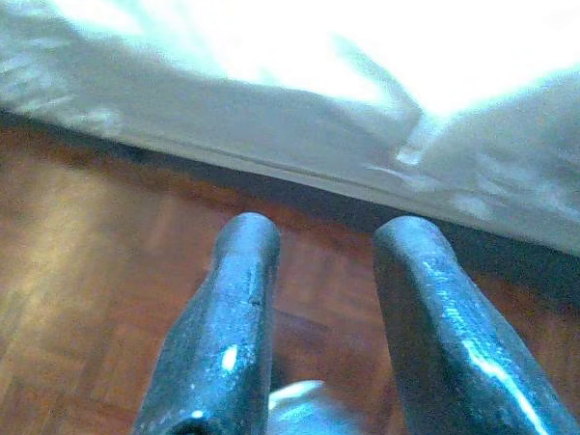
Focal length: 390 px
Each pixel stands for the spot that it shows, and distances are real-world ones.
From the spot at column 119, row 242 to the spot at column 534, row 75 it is 67.1 cm.
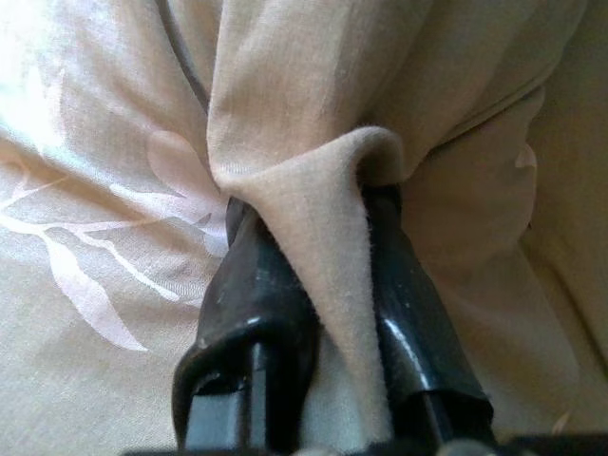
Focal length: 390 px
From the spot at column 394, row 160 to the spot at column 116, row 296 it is 7.0 cm.
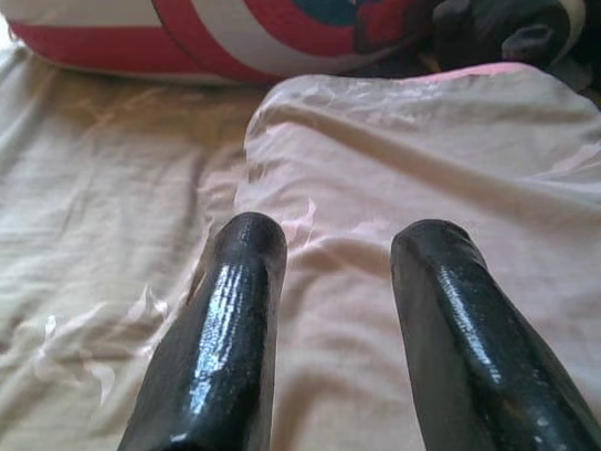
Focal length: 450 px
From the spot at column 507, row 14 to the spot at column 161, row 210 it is 47.8 cm.
